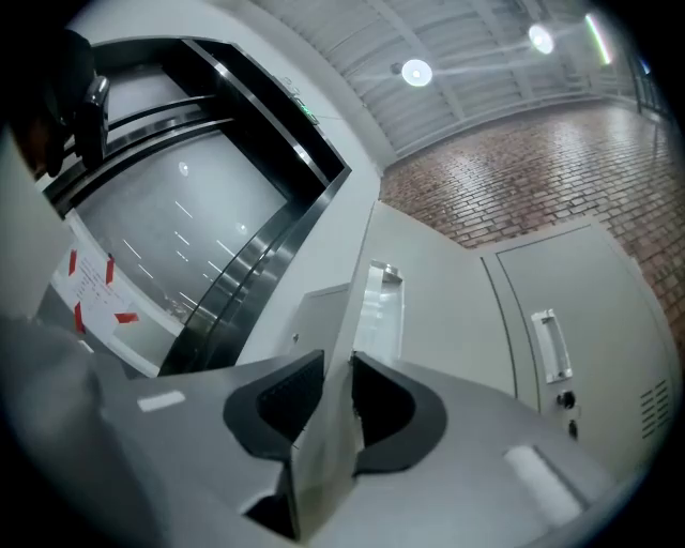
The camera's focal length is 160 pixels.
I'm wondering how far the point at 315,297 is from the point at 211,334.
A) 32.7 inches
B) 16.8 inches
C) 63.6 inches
B)
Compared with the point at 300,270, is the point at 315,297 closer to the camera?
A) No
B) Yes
B)
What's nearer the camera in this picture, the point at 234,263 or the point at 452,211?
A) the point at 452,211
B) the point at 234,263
B)
